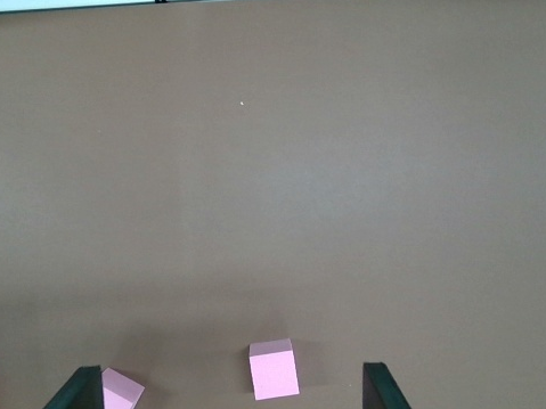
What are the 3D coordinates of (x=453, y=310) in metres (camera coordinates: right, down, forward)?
(0.268, 0.158, 0.659)

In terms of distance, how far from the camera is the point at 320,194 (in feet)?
2.181

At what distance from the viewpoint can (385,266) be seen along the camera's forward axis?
2.170 ft

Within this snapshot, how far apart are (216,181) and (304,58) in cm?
23.0

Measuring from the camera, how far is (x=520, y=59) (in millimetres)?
676

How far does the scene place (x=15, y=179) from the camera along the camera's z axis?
661 millimetres

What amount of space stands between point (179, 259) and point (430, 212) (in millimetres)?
382

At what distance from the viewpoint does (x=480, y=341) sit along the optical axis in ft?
2.158

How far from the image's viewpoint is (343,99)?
67.1 centimetres

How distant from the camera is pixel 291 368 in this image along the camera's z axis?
1.946ft

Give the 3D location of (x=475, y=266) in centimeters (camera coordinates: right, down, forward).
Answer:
(30.3, 9.2, 66.3)

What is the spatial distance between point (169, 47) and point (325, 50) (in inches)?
9.37

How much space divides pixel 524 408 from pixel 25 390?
748mm

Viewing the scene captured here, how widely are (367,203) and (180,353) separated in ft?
1.178

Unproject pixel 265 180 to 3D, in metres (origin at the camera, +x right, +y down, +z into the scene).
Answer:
(-0.012, -0.036, 0.665)

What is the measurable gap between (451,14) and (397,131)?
200 mm

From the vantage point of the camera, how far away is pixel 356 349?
0.656 metres

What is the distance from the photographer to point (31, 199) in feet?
2.163
